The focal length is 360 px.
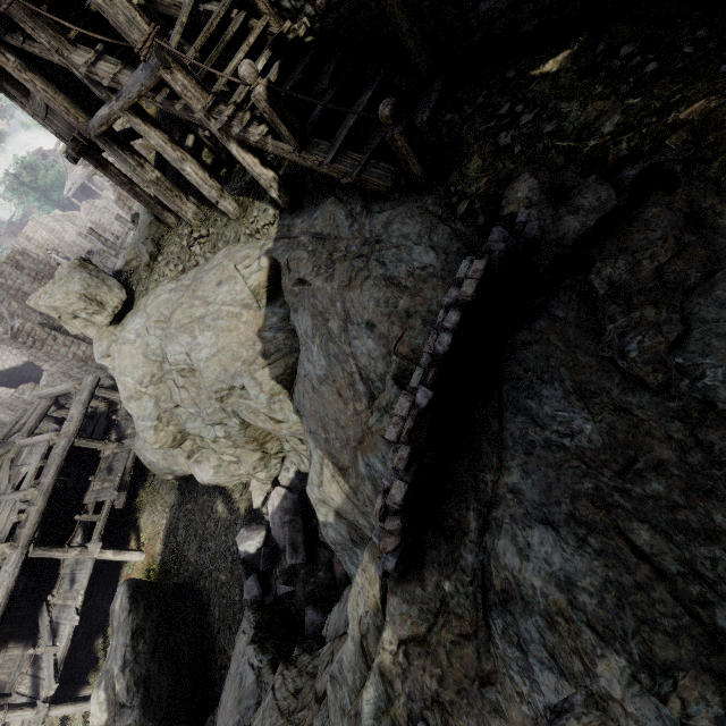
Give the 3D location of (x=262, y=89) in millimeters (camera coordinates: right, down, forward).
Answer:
(-1436, -3918, 5191)

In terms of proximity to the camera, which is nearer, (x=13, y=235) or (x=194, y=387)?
(x=194, y=387)

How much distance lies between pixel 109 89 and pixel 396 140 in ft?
19.7

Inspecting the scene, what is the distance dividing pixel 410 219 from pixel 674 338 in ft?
12.2

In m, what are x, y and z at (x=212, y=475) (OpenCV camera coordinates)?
(-5.07, 3.81, 12.25)

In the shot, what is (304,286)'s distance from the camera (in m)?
6.47

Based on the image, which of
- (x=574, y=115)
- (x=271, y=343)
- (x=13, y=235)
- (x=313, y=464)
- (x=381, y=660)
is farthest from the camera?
(x=13, y=235)

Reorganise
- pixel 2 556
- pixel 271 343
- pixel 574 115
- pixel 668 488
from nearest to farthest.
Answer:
pixel 668 488, pixel 574 115, pixel 271 343, pixel 2 556

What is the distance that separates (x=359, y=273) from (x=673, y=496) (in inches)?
169

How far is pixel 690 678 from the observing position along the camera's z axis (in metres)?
2.08

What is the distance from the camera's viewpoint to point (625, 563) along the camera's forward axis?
7.98 ft

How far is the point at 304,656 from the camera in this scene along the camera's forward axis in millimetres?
5297

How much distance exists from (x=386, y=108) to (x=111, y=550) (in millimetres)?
18185

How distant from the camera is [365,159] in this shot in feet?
18.6

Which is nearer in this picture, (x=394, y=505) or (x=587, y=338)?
(x=394, y=505)

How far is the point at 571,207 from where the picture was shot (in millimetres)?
3771

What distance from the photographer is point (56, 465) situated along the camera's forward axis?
14.4 meters

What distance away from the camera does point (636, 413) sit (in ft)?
9.09

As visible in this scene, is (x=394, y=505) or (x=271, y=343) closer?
(x=394, y=505)

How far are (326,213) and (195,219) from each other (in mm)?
5909

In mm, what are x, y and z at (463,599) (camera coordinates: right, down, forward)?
(806, 1899, 2914)

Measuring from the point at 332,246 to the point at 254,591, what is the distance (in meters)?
9.34

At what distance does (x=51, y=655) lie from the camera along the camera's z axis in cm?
1254
